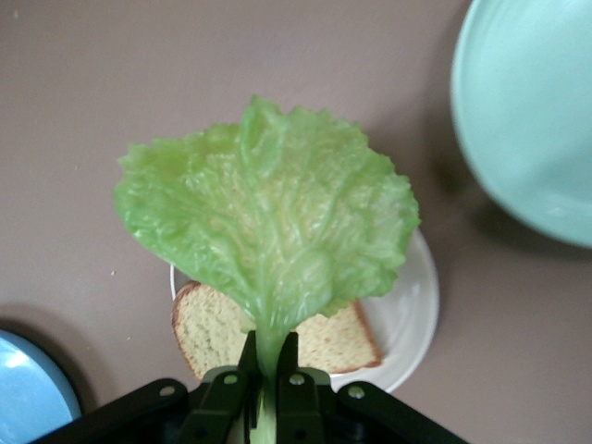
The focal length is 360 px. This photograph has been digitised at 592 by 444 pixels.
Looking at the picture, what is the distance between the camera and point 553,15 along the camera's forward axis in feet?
0.66

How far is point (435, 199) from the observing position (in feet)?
0.80

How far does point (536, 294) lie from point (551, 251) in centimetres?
3.2

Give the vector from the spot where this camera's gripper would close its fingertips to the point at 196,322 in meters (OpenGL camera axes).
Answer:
(-0.064, -0.013, -0.097)

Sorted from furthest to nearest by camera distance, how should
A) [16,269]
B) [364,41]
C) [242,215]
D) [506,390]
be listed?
1. [16,269]
2. [506,390]
3. [364,41]
4. [242,215]

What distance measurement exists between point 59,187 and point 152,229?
10.11 inches

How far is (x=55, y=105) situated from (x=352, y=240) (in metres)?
0.30

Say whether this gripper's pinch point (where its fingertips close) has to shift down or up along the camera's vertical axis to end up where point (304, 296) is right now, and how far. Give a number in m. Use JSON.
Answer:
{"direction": "up", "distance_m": 0.033}

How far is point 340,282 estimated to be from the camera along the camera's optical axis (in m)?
0.13

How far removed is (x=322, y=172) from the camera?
12.7cm

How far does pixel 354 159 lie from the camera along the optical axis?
12.9cm

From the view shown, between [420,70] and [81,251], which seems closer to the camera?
[420,70]

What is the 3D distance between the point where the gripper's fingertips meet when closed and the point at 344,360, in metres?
0.12

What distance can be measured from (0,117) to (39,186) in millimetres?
67

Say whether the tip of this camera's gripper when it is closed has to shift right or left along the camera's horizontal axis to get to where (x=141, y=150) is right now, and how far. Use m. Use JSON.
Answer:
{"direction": "left", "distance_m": 0.046}

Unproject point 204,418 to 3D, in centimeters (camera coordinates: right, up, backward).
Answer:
(-2.4, -5.0, -9.2)

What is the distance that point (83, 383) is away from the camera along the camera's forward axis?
0.37 m

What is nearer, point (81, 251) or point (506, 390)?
point (506, 390)

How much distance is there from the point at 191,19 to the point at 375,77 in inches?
5.47

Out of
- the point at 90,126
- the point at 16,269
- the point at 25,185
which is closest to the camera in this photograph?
the point at 90,126

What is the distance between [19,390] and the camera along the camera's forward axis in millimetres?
382

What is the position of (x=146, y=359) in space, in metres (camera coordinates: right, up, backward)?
(-0.146, -0.130, -0.341)

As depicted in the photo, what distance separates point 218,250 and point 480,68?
188 millimetres

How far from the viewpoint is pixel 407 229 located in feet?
0.44

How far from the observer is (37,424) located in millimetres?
388

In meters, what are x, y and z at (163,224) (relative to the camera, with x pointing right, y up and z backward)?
(-0.047, 0.000, -0.123)

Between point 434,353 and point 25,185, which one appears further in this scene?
point 25,185
